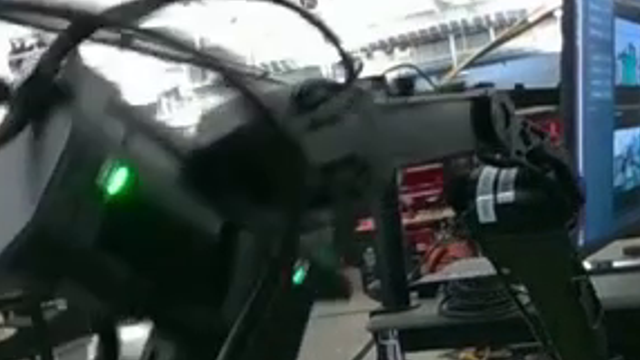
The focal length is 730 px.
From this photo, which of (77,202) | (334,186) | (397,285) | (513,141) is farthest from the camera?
(397,285)

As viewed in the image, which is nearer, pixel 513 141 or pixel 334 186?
pixel 334 186

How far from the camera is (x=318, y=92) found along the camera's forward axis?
31.2cm

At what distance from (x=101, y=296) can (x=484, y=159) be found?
0.271 m

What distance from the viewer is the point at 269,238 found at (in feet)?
0.909

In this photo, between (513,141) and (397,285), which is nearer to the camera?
(513,141)

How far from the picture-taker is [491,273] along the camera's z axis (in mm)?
1196

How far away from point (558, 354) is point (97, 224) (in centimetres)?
45.1

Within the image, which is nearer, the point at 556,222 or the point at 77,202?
the point at 77,202

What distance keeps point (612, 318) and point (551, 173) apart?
0.675 m

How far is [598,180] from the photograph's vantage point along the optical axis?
983 mm

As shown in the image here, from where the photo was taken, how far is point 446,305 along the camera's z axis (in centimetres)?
116.4

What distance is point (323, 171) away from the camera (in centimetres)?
29.2

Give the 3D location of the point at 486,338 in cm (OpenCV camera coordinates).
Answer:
(26.8, 25.4, 112.5)

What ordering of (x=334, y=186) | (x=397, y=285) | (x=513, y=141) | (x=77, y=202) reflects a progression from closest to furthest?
(x=77, y=202)
(x=334, y=186)
(x=513, y=141)
(x=397, y=285)

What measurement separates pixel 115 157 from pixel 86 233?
0.086 ft

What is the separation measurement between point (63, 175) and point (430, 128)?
21.4 cm

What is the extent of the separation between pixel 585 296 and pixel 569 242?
0.209ft

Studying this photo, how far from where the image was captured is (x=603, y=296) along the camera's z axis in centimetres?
107.9

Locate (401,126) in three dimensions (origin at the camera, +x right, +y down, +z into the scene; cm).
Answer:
(4.1, -2.6, 36.1)

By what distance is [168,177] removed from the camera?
255 millimetres

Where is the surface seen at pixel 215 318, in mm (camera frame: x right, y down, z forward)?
(-37, 51, 262)

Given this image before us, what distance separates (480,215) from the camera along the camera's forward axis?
508 millimetres
